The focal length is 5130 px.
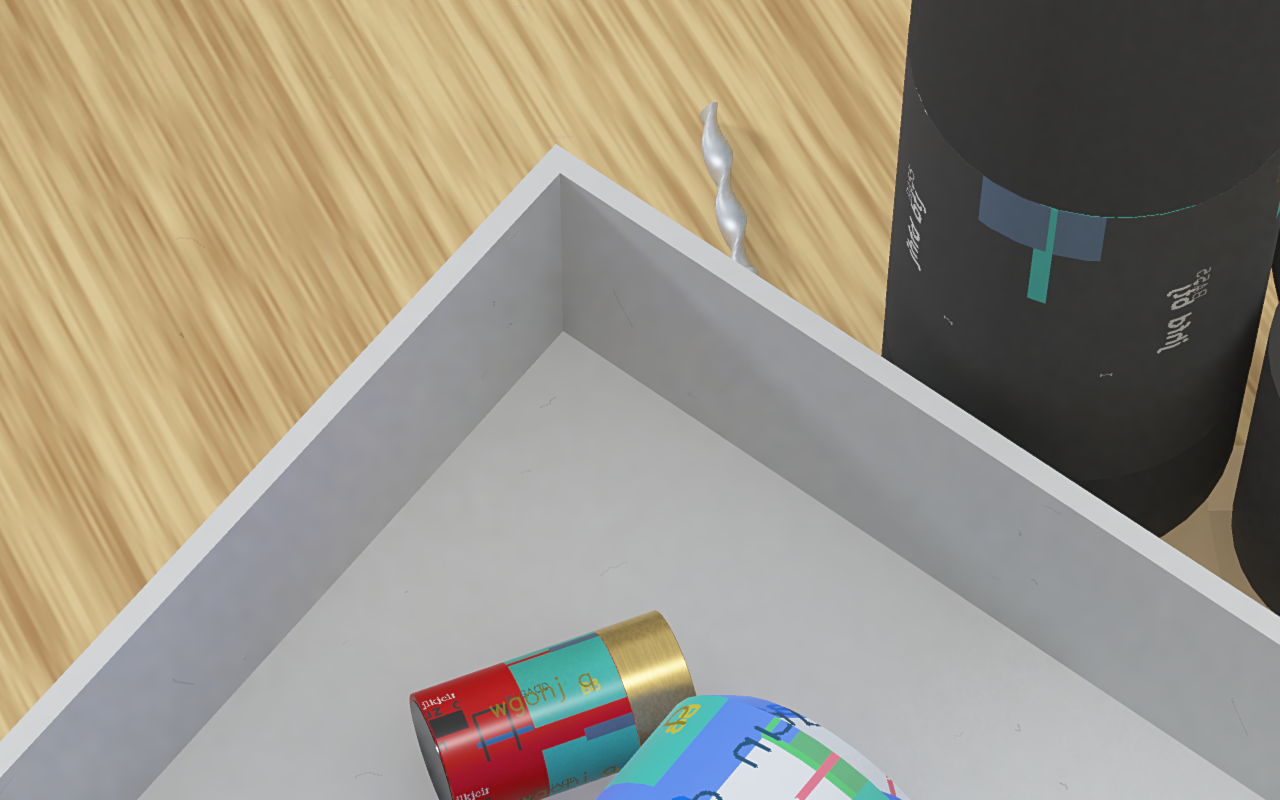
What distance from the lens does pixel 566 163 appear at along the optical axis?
1200 mm

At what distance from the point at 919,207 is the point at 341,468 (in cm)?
15.1

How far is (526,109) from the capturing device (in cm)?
129.7

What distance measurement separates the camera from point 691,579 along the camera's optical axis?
1.227 meters

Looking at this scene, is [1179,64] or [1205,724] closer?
[1179,64]

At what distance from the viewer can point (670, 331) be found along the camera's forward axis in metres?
1.222

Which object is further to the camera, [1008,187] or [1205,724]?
[1205,724]

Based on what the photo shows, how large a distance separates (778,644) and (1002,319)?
11.6 centimetres

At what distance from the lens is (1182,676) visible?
1.179 m

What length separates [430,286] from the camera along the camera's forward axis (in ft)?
3.882

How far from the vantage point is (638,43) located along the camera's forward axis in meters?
1.308

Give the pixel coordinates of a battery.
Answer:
(551, 713)

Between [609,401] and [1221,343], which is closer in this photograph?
[1221,343]

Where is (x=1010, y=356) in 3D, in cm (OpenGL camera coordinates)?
(8.4, 1.0, -115.6)

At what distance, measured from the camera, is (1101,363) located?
3.775 ft

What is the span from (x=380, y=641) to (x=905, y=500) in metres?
0.129

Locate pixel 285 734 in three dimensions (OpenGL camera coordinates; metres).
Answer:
(-0.083, -0.079, -1.206)

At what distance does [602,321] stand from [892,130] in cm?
10.2
